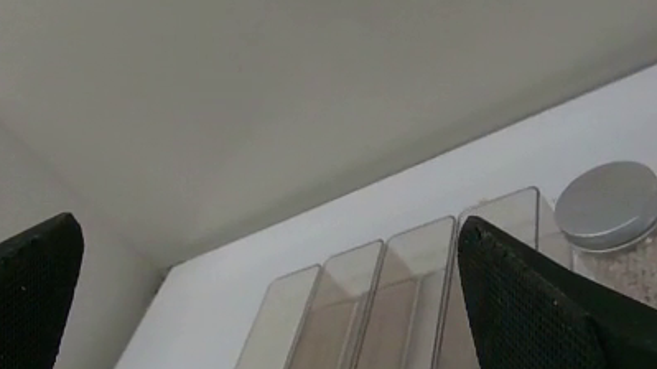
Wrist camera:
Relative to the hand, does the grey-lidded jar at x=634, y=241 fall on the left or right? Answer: Right.
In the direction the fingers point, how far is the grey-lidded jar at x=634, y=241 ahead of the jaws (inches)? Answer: 3.8 in forward.
